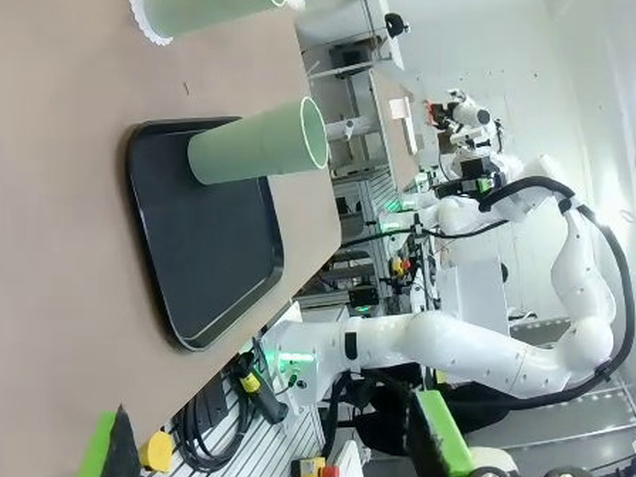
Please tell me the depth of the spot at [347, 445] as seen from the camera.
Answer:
Around 51.4 inches.
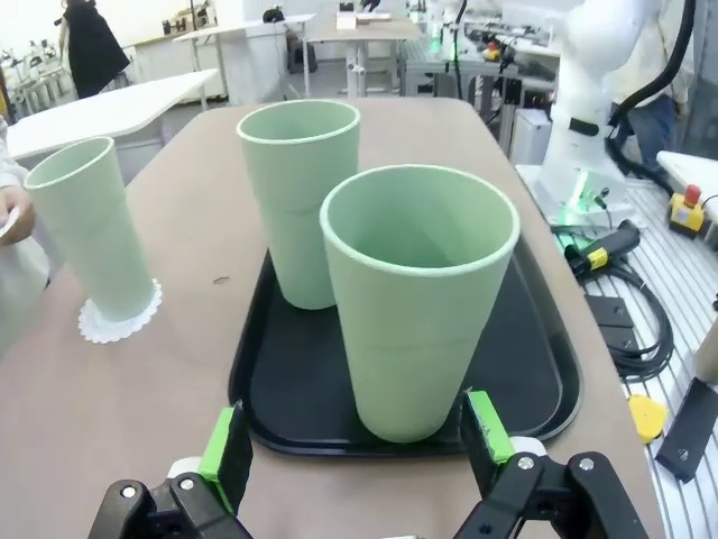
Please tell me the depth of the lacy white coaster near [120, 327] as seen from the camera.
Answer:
Around 13.3 inches.
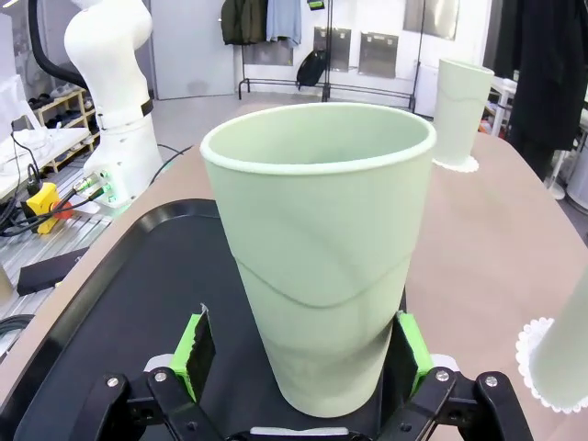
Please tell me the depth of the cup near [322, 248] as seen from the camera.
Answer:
Around 3.3 inches.
